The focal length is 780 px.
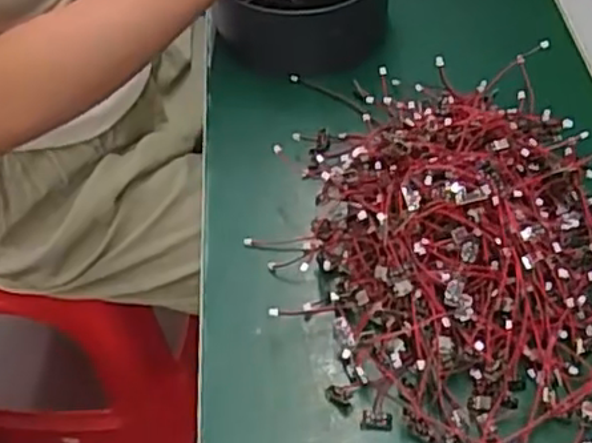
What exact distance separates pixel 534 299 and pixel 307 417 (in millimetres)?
143

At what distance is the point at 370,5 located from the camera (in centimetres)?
56.7

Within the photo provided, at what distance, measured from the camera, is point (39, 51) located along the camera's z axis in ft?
1.700

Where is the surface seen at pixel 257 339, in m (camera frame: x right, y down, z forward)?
(-0.022, 0.068, 0.459)

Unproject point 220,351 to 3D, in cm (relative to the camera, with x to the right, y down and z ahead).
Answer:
(-4.3, 7.4, 45.7)

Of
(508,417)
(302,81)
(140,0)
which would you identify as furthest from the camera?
(302,81)

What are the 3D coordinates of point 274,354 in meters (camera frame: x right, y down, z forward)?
(-0.012, 0.075, 0.454)

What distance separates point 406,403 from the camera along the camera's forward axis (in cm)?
42.5

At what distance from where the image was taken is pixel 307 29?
576mm

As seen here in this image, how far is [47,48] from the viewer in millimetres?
515

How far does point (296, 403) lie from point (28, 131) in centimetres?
28.9

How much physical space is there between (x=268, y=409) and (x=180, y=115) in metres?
0.485

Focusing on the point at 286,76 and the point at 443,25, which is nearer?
the point at 286,76

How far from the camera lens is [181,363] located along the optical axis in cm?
104.9

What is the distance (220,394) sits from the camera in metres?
0.439

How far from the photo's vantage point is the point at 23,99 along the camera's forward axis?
545 millimetres

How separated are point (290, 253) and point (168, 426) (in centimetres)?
70.2

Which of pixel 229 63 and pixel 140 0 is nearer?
pixel 140 0

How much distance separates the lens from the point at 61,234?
0.735 meters

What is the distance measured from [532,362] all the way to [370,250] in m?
0.110

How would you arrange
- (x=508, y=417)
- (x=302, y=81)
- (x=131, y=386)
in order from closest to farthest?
(x=508, y=417), (x=302, y=81), (x=131, y=386)

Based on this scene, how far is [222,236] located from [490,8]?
0.384 m

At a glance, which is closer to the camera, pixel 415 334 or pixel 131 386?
pixel 415 334
